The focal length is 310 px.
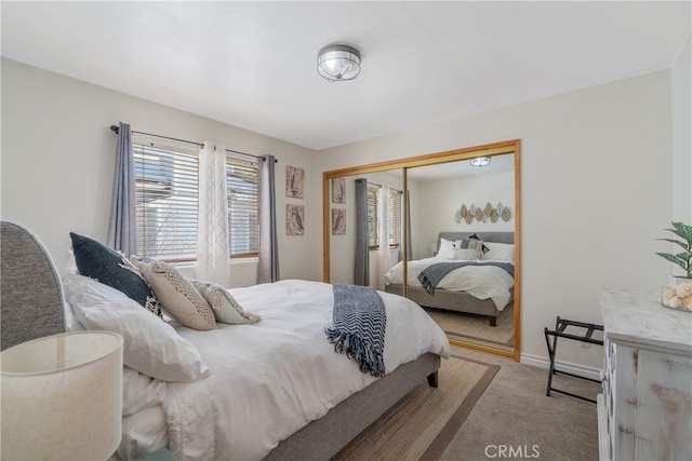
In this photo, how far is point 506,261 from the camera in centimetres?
317

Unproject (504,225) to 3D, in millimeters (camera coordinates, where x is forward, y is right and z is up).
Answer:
(3166, 1625, 55)

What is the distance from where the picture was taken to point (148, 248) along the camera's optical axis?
2.88 meters

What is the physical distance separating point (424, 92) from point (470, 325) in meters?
2.65

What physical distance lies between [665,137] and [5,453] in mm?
3694

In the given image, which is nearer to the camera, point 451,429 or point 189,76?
point 451,429

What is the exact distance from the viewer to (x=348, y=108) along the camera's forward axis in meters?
3.07

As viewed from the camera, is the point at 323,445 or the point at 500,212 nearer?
the point at 323,445

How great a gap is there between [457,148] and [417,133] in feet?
1.80

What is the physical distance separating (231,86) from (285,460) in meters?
2.64

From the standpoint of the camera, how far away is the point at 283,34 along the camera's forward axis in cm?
190

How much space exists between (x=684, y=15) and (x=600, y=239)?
1.54 m

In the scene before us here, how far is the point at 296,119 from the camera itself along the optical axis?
336 centimetres

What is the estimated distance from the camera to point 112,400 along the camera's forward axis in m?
0.68

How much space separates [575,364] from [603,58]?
2433 mm

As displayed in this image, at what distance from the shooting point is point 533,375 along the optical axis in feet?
8.76

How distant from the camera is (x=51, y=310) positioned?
0.89 metres

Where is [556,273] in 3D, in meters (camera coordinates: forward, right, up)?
(2.76, 1.88, -0.39)

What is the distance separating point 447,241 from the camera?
12.1 ft

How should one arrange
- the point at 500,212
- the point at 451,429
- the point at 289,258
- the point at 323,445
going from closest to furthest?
1. the point at 323,445
2. the point at 451,429
3. the point at 500,212
4. the point at 289,258

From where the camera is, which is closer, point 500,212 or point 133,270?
point 133,270

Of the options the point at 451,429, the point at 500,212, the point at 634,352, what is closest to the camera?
the point at 634,352

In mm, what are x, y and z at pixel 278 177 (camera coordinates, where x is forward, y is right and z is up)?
(4090, -896, 702)
